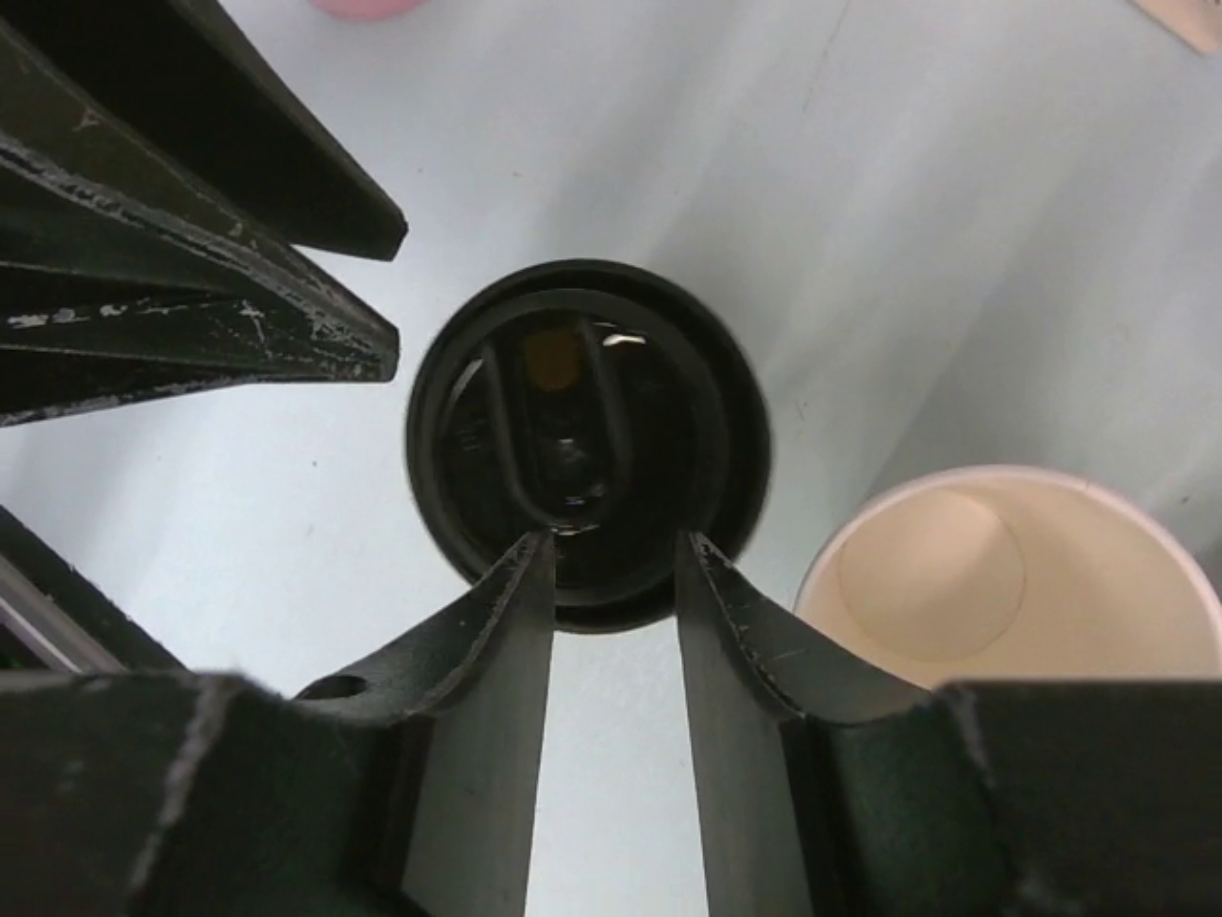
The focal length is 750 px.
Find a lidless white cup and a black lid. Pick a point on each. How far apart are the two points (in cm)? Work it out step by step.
Lidless white cup: at (995, 572), depth: about 25.5 cm
Black lid: at (587, 409), depth: about 16.2 cm
Difference in the image plane: about 14.5 cm
Depth difference = 25.5 - 16.2 = 9.3 cm
Straight-line distance = sqrt(difference in the image plane^2 + depth difference^2) = sqrt(14.5^2 + 9.3^2) = 17.2 cm
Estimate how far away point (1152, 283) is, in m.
0.24
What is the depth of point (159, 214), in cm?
10.7
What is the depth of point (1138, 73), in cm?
23.9
